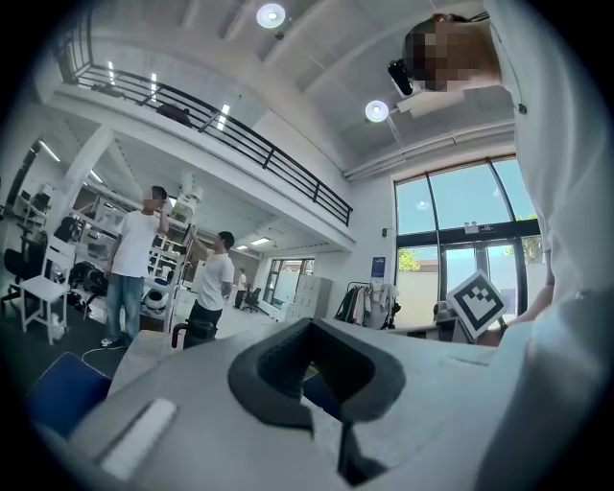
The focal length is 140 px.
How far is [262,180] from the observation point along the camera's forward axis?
2.09m

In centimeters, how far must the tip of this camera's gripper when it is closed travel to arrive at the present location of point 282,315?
453.6

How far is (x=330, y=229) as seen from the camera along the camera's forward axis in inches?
121.30

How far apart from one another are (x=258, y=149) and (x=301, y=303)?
12.047ft

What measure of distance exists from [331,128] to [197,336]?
5.26m

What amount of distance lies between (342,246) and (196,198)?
9.909ft

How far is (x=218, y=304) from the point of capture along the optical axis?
4.184 ft

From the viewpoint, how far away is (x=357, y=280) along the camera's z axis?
323.5 centimetres

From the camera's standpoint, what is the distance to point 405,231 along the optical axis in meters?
3.06

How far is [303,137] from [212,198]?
2701 mm

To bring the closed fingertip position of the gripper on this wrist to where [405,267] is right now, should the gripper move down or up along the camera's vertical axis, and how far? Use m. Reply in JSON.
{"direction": "down", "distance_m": 0.370}

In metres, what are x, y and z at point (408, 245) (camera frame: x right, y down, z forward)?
(2.231, -0.043, 2.875)

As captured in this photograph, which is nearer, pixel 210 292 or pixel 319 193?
pixel 210 292

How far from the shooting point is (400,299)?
8.758 ft

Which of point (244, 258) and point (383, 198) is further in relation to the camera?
point (244, 258)

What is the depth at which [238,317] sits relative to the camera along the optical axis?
4.02 m

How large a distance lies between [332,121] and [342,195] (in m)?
2.23

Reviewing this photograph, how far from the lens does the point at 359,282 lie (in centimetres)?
318.1

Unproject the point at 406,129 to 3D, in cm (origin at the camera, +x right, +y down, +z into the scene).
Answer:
(269.0, -324.9, 287.3)

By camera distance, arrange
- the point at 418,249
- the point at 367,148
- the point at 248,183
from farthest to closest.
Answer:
the point at 367,148 > the point at 418,249 > the point at 248,183

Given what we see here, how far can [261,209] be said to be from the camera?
2982mm

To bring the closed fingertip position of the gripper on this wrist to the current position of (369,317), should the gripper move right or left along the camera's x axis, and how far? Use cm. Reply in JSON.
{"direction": "right", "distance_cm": 119.1}

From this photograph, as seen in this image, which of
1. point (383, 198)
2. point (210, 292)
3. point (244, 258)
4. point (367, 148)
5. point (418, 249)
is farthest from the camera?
point (244, 258)

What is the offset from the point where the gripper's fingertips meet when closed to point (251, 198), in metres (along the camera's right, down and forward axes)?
(-0.892, -0.837, 2.017)

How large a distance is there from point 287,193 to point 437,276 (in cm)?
326.8

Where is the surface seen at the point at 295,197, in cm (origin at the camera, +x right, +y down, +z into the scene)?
(-23.2, -89.1, 245.2)

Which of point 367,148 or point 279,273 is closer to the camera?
point 367,148
